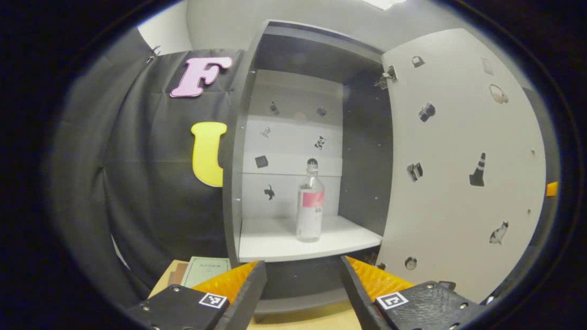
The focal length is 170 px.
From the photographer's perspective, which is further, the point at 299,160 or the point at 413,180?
the point at 299,160

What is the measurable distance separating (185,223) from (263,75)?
0.769m

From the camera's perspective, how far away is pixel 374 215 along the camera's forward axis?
0.422m

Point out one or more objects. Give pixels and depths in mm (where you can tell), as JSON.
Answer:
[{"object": "bottle", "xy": [310, 204], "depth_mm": 365}, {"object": "cabinet door", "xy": [464, 164]}, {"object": "shelf", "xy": [278, 243], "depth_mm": 355}]

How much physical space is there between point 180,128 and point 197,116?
9.9cm

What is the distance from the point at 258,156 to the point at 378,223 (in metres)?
0.438

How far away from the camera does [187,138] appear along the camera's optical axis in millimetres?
643

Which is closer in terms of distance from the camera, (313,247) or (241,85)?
(241,85)

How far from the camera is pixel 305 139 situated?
1.975 feet

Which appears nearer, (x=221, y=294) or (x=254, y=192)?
(x=221, y=294)

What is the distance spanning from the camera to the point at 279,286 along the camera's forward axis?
0.387 m

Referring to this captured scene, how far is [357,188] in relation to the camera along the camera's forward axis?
517 millimetres

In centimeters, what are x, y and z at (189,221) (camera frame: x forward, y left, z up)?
(61.3, 46.8, -27.2)

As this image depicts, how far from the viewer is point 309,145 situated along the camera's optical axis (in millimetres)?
604

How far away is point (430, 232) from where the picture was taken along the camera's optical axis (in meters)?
0.223

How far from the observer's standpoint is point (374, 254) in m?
0.372

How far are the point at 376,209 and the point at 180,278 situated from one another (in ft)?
2.353

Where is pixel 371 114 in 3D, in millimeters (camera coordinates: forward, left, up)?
(467, -235, 183)
